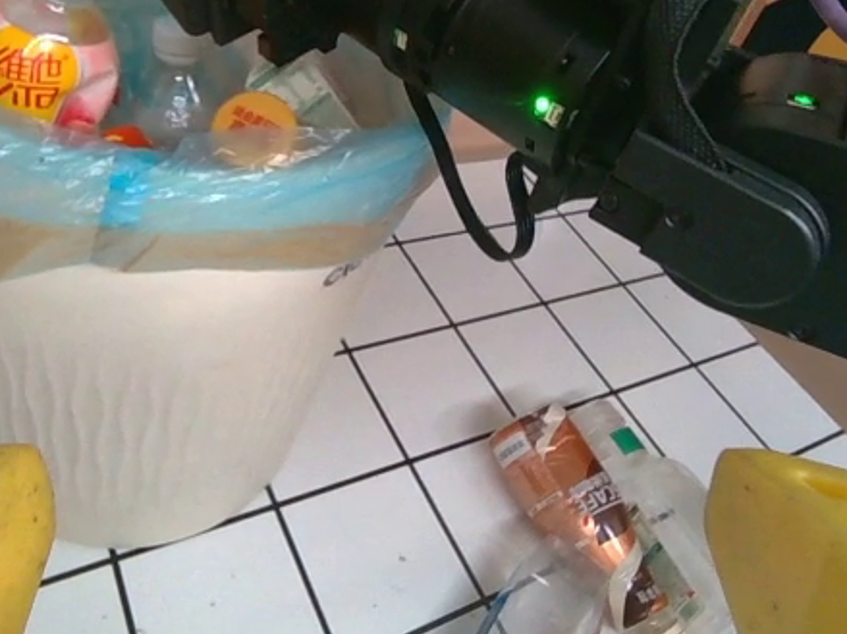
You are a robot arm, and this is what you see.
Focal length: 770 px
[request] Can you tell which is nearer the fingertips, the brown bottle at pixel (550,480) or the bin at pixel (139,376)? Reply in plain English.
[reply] The bin is closer.
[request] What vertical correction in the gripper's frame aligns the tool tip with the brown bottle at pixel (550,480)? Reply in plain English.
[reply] You'd move 29.6 cm down.
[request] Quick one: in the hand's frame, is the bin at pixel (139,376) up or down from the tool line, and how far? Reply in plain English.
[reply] It's 13.1 cm down.
